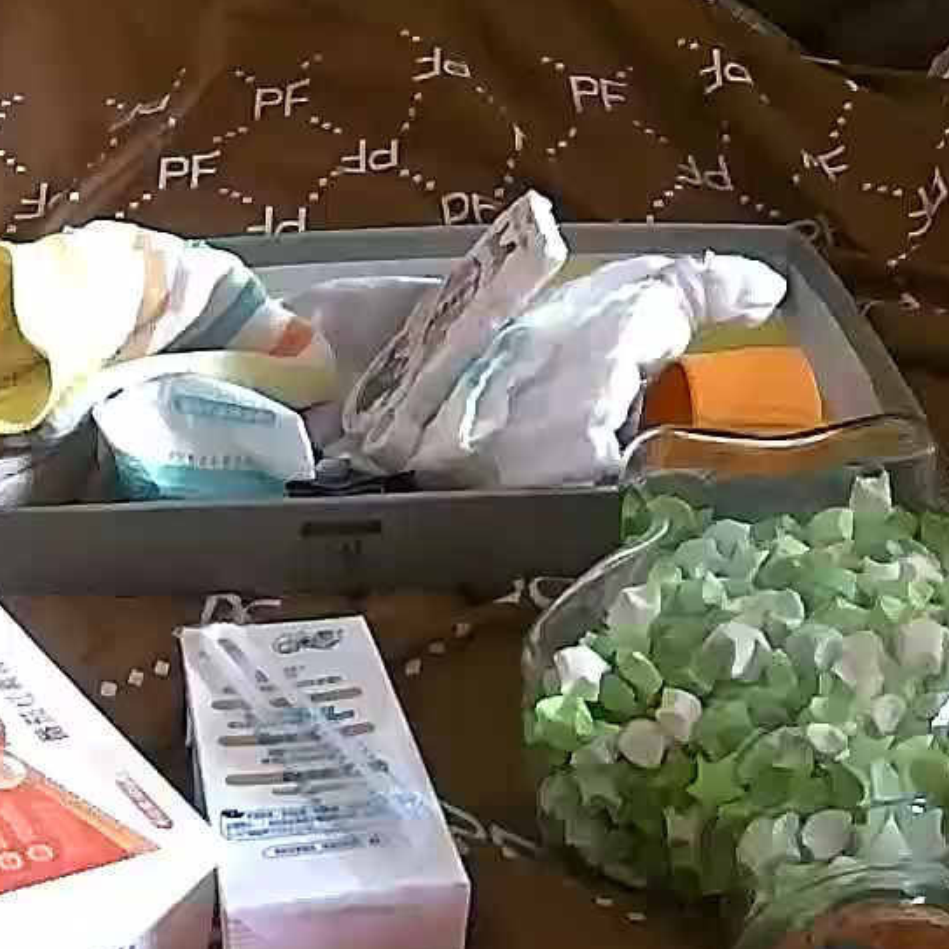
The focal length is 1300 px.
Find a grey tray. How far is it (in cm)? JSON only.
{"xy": [194, 533], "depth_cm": 38.3}
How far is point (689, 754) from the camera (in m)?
0.277
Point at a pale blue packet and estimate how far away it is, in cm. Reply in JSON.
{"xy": [194, 446], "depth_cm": 39.8}
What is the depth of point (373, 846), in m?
0.276
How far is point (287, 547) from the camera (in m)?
0.385
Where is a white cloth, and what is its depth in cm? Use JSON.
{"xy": [596, 341], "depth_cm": 36.2}
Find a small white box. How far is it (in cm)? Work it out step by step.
Pixel: (325, 796)
Edges: (213, 828), (435, 796)
Size in pixels = sqrt((435 - 213)^2 + (828 - 796)^2) = 224 px
Real size: about 5.0 cm
Distance from the camera = focal length * real size / size in pixels = 1300 * 5.0 / 224 = 29.0 cm
